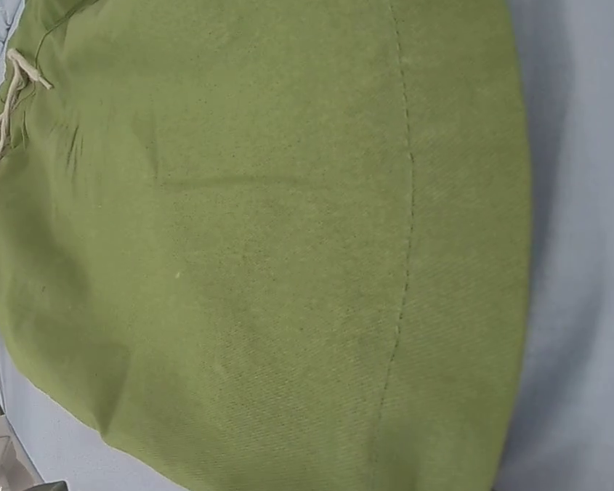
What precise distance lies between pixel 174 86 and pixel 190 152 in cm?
3.1

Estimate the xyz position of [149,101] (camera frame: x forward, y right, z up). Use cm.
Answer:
(14.4, -6.3, 6.1)

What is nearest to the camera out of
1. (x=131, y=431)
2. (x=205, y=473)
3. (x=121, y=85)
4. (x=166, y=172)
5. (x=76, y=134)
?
(x=205, y=473)

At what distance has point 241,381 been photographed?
9.6 cm

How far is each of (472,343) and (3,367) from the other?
52.1 centimetres

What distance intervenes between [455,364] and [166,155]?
0.118 m

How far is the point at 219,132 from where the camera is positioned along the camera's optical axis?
0.117 meters

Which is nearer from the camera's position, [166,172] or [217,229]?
[217,229]

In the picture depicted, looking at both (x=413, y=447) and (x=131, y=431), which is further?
(x=131, y=431)

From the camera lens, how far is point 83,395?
13.0cm

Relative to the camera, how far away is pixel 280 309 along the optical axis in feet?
0.311

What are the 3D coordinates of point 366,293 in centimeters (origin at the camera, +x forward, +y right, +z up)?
(8.2, 1.3, -1.0)

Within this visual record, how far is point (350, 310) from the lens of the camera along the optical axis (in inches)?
3.29

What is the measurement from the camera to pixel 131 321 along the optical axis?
0.456 feet

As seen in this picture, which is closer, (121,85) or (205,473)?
(205,473)

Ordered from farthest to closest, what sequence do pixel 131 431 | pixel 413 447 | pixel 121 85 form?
pixel 121 85 → pixel 131 431 → pixel 413 447

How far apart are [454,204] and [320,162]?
35mm

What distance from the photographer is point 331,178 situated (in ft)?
0.298

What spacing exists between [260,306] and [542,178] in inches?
2.79

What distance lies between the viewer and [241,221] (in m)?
0.107

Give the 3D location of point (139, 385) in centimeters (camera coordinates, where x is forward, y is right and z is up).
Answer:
(12.3, -6.1, -5.1)

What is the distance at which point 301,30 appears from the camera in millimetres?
96

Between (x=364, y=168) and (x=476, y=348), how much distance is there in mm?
44
